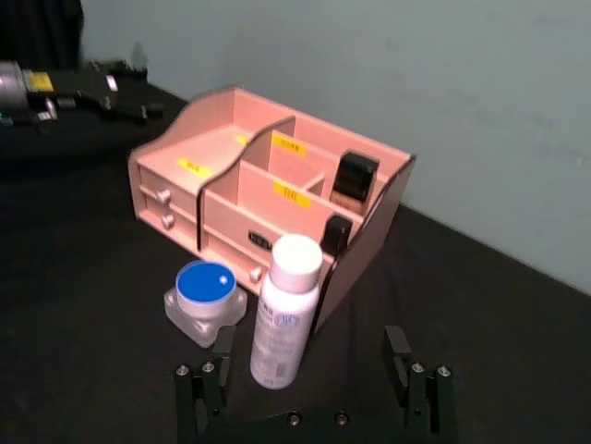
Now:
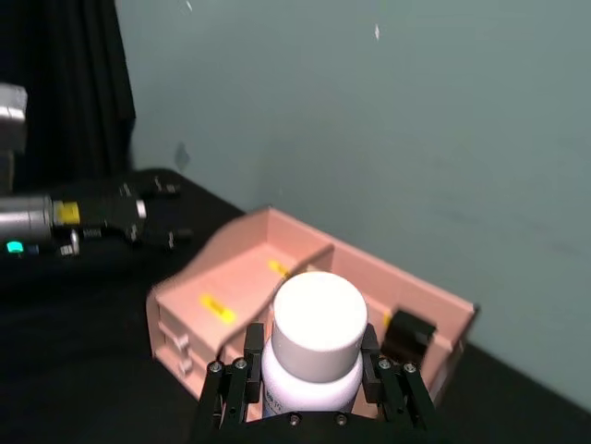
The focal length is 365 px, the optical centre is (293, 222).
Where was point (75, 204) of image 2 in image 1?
[45, 74]
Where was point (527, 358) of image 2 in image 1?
[455, 216]
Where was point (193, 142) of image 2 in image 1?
[150, 39]
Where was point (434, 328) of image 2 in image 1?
[377, 165]
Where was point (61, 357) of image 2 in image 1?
[51, 219]
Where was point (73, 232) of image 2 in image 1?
[47, 100]
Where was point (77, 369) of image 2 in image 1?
[68, 228]
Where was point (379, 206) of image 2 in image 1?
[335, 91]
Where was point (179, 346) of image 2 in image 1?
[162, 198]
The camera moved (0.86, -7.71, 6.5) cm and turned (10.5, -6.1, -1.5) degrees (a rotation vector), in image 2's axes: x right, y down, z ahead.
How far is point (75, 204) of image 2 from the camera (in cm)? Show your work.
Match in image 1: (45, 74)
Lens distortion: small
With the camera's turn undone = (45, 74) rotated by (-10.5, 6.1, 1.5) degrees = (112, 149)
Parallax in y = 149 − 204 = -55 px
Pixels from centre = 149 − 222 = -73 px
Depth = (focal length × move down − pixels from centre × move ahead) ÷ parallax = (365 × (-7.71) − (-73) × 6.5) ÷ (-55) = (-2814.15 − (-474.5)) ÷ (-55) = -2339.65 ÷ (-55) = 42.5 cm
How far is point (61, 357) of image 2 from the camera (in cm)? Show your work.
Match in image 1: (51, 219)
Lens distortion: small
With the camera's turn undone = (51, 219) rotated by (-10.5, 6.1, 1.5) degrees = (100, 279)
Parallax in y = 279 − 357 = -78 px
Pixels from centre = 279 − 222 = 57 px
Depth = (focal length × move down − pixels from centre × move ahead) ÷ parallax = (365 × (-7.71) − 57 × 6.5) ÷ (-78) = (-2814.15 − 370.5) ÷ (-78) = -3184.65 ÷ (-78) = 40.8 cm
